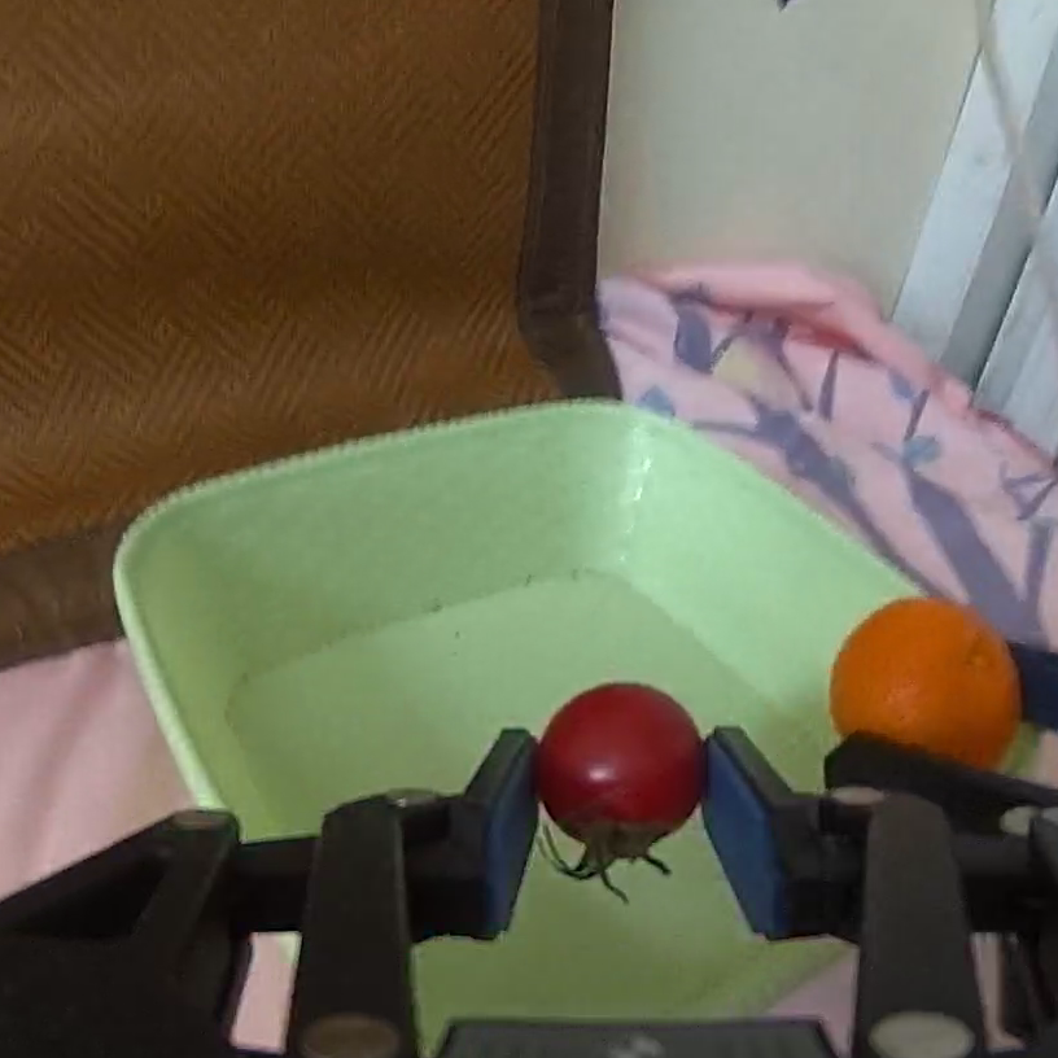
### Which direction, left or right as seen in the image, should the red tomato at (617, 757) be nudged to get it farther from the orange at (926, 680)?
left

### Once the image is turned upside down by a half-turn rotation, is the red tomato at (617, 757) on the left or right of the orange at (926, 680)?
right

